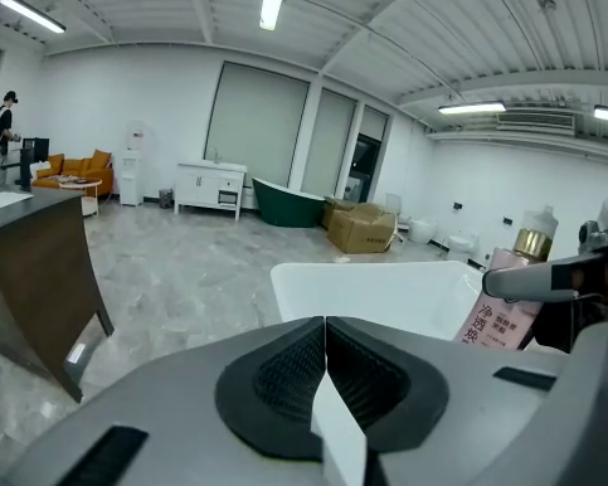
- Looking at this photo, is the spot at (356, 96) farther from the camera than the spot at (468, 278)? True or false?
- true
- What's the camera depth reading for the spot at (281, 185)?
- It's 3.42 meters away.
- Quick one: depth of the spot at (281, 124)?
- Roughly 2.97 meters.
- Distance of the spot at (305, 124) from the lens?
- About 2.98 meters.
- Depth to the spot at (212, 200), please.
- Depth: 2.62 meters.
